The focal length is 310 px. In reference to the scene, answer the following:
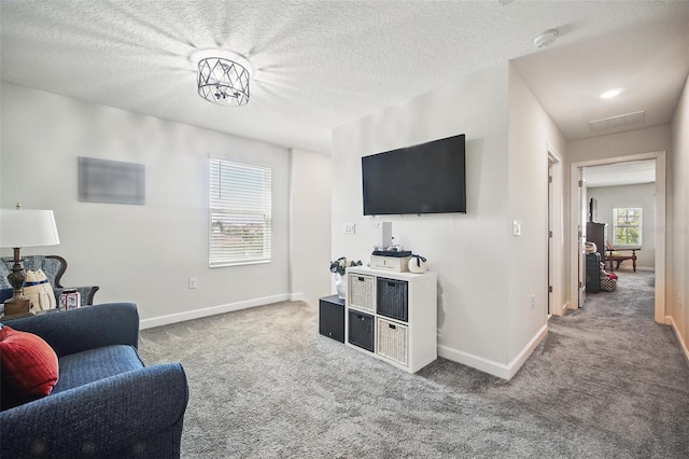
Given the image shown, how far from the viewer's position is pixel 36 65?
2428 mm

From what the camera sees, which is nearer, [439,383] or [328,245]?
[439,383]

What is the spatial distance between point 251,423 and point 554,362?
2.44 m

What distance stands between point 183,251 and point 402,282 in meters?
2.76

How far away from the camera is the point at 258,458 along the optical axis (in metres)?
1.51

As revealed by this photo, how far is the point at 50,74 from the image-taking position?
102 inches

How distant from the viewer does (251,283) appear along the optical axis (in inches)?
173

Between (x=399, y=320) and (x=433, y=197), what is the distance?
3.55ft

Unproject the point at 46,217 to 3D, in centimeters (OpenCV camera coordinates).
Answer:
(-182, -8, 189)

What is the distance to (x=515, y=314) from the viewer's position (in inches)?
97.0

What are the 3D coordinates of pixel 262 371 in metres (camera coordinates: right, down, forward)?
(-0.65, 1.11, 2.43)

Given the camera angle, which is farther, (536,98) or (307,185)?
(307,185)

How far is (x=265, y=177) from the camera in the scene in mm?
4570

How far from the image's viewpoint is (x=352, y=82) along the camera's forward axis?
2.69 meters

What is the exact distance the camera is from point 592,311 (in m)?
4.11

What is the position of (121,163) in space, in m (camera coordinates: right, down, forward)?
(-2.40, -0.71, 3.33)

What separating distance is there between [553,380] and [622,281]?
594 centimetres

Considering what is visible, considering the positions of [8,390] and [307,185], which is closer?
[8,390]

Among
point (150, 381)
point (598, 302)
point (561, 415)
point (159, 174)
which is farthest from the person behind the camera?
point (598, 302)

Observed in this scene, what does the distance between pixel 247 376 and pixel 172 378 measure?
1370mm

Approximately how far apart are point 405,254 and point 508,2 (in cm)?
184

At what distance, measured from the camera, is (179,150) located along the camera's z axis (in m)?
3.75

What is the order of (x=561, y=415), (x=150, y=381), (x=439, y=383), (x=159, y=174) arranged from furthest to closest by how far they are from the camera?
(x=159, y=174) > (x=439, y=383) > (x=561, y=415) > (x=150, y=381)
